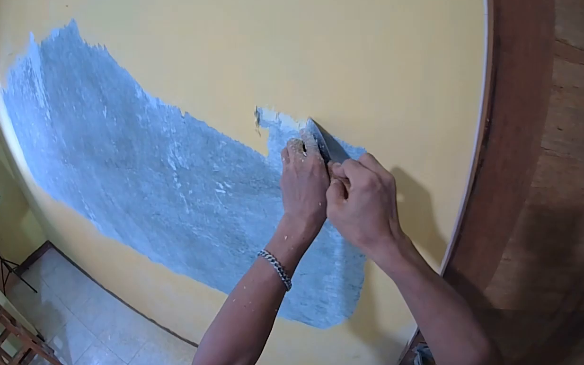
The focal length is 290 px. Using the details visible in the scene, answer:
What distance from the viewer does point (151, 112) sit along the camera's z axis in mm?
605

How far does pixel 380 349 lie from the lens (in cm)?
75.0

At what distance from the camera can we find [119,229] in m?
1.050

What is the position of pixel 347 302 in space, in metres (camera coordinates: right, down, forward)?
(0.141, 0.301, 0.677)

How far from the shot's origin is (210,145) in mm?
581

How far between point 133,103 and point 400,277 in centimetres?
66.6

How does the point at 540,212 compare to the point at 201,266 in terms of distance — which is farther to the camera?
the point at 201,266

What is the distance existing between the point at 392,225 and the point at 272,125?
0.906 ft

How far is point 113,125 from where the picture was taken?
693mm

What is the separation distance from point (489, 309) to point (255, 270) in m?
0.416

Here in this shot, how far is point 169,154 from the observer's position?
0.648 m

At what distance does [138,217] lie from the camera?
35.85 inches

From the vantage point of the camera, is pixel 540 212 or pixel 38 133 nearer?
pixel 540 212

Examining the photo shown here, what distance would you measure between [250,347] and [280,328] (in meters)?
0.677

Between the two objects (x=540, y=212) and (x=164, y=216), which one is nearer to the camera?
(x=540, y=212)

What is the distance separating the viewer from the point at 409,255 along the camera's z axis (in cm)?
30.0

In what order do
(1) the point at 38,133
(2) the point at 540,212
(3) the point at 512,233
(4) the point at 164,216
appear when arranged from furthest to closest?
(1) the point at 38,133 → (4) the point at 164,216 → (3) the point at 512,233 → (2) the point at 540,212

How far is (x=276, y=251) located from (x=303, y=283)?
38.3 cm

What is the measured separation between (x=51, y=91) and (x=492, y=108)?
1.291 metres

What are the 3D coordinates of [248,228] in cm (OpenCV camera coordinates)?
(-10.3, 10.7, 67.6)

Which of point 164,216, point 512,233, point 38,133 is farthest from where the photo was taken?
point 38,133

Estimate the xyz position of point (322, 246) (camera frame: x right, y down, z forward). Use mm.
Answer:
(64, 135, 605)

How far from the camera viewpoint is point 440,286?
28.2 centimetres
